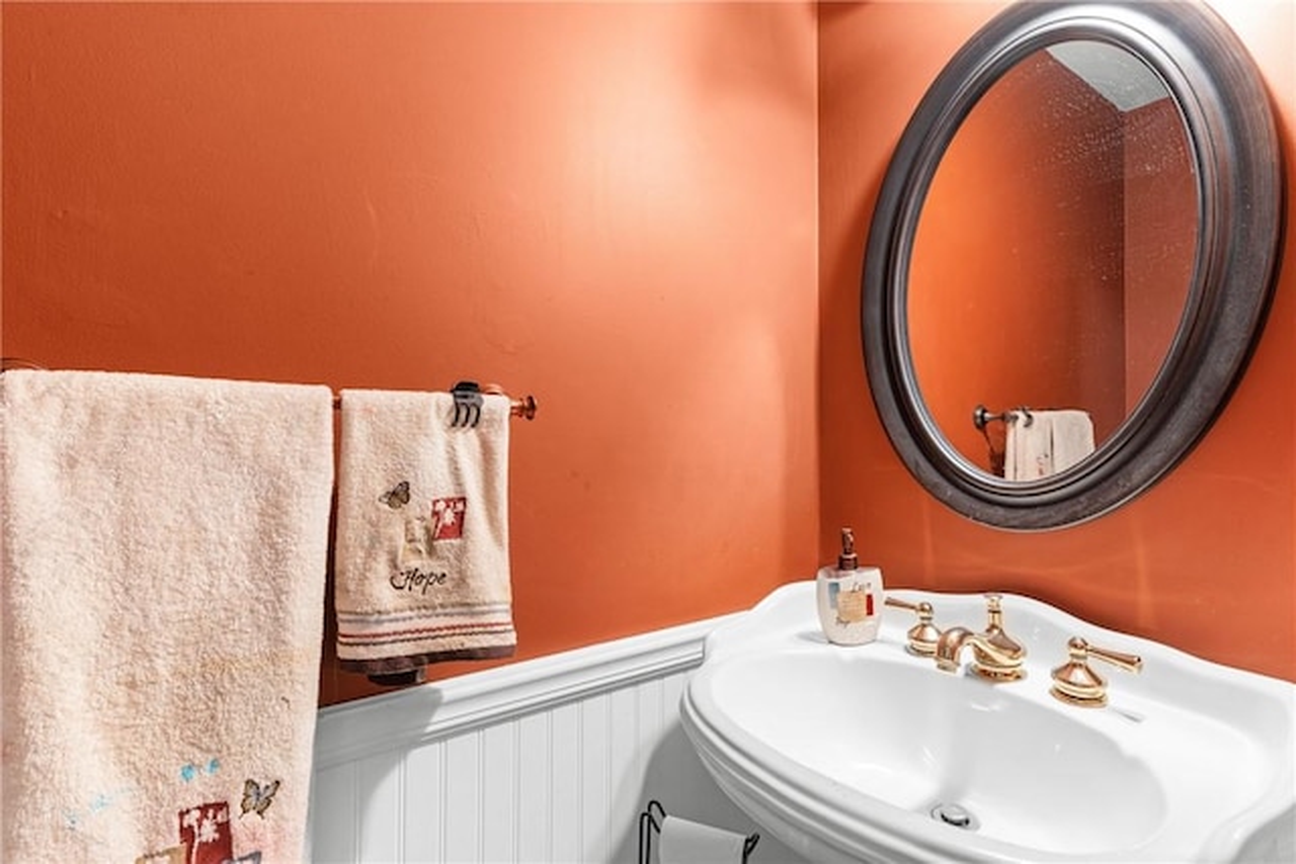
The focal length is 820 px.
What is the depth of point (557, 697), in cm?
121.9
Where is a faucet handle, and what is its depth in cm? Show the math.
Position in the image: (1084, 676)
Edge pixels: (1051, 693), (1132, 654)
Apparent span = √((1132 - 1051)² + (693 - 654)²) = 90 px
Physical span ≈ 11.8 cm
Distance from the camera = focal length · physical span / apparent span = 820 · 11.8 / 90 = 107.5 cm
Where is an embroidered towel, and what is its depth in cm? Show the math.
Position in the image: (422, 533)
Edge pixels: (422, 393), (422, 664)
Apparent span = 664 - 393 = 271 px
Physical span ≈ 33.6 cm
Distance from the camera = focal length · physical span / apparent span = 820 · 33.6 / 271 = 101.7 cm
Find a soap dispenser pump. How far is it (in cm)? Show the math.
Position in the image: (849, 597)
Edge pixels: (847, 529), (851, 644)
Apparent span = √((851 - 847)² + (644 - 529)²) = 115 px
Physical span ≈ 18.2 cm
Distance from the camera = focal length · physical span / apparent span = 820 · 18.2 / 115 = 129.8 cm
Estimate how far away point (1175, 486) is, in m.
1.101
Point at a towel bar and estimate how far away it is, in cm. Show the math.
Position in the image: (515, 403)
Edge pixels: (333, 397), (537, 403)
Apparent span = √((537 - 333)² + (403 - 397)²) = 204 px
Physical span ≈ 27.5 cm
Distance from the camera = focal length · physical span / apparent span = 820 · 27.5 / 204 = 110.5 cm
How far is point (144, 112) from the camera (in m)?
0.952
